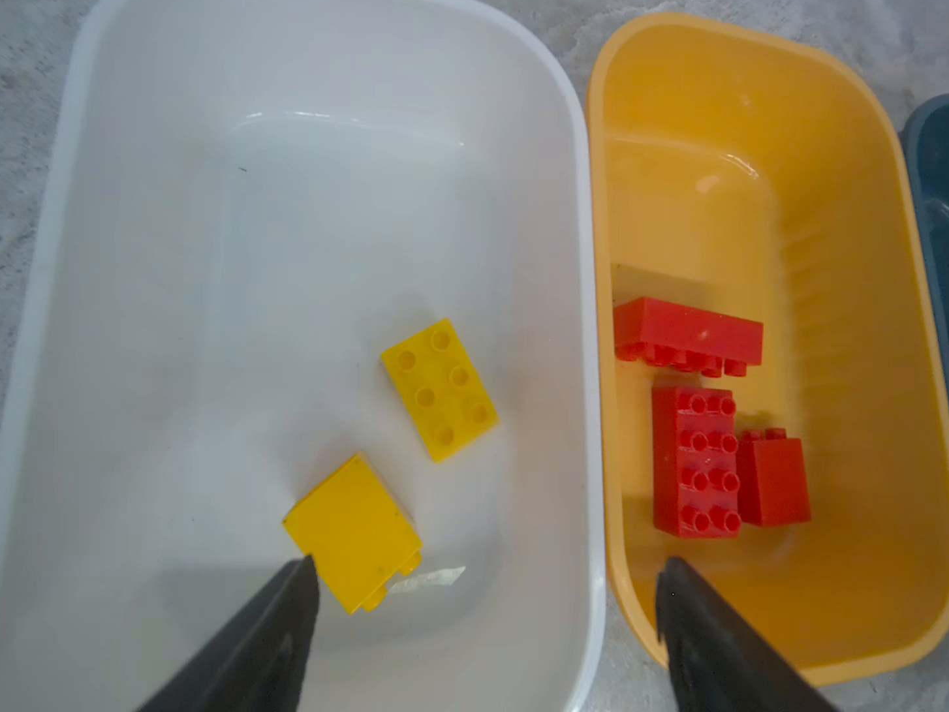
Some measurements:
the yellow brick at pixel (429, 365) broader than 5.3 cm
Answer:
No.
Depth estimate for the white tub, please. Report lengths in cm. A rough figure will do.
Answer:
20 cm.
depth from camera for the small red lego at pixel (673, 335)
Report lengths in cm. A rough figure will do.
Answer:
20 cm.
